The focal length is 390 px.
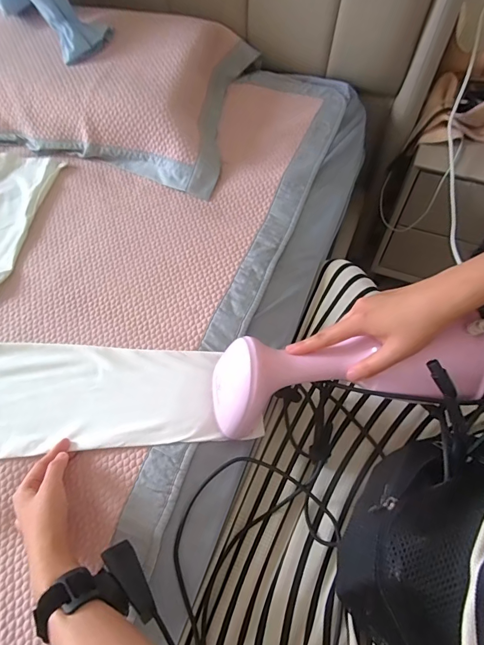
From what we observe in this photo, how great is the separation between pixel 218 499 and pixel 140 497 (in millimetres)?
92

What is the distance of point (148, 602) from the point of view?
1.092 ft

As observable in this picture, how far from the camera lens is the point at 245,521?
1.524ft

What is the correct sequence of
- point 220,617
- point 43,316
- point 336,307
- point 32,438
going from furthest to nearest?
1. point 336,307
2. point 43,316
3. point 32,438
4. point 220,617

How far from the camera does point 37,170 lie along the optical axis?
0.706 metres

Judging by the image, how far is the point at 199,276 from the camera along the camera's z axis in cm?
59.7

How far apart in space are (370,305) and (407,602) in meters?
0.248

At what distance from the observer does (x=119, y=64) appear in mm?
708

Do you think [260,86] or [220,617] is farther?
[260,86]

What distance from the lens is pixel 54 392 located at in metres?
0.488

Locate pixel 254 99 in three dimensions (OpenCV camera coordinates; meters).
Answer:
(0.021, -0.446, 0.809)

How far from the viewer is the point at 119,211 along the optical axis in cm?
66.6

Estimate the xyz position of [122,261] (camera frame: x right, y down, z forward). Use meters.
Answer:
(-0.194, -0.095, 0.610)

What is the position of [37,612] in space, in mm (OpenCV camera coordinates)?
(-168, 238, 292)

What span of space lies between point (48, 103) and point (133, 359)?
51.4cm

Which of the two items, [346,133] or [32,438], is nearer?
[32,438]

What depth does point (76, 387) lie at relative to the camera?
493 mm

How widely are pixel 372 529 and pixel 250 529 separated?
151mm

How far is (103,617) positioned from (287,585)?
21.8 cm

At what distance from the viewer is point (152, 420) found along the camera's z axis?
470 mm

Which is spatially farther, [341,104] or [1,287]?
[341,104]

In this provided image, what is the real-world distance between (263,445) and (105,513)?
8.29 inches

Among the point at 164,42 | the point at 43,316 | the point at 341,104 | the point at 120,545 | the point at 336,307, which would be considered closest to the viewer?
the point at 120,545
